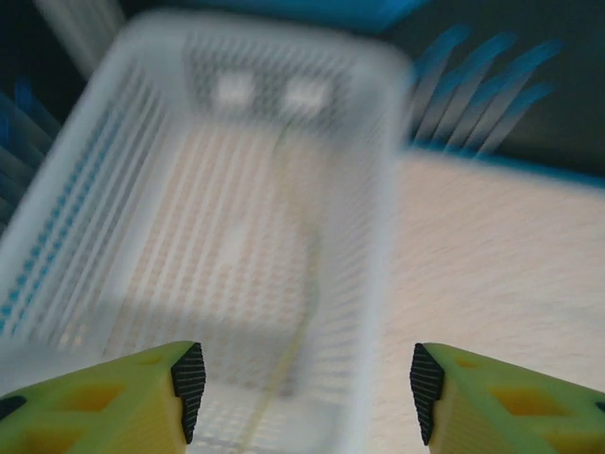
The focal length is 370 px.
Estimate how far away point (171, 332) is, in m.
0.328
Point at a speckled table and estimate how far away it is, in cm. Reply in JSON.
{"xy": [492, 284], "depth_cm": 35.7}
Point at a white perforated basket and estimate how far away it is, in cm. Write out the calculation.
Position in the image: (378, 235)
Edge pixels: (17, 209), (386, 257)
Span in pixels = sqrt((386 - 17)**2 + (257 - 209)**2) = 372 px
Actual span ~ 26.6 cm
Distance = focal length * actual span / span in pixels = 370 * 26.6 / 372 = 26.5 cm
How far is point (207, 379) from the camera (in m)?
0.313
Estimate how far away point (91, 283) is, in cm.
31.8
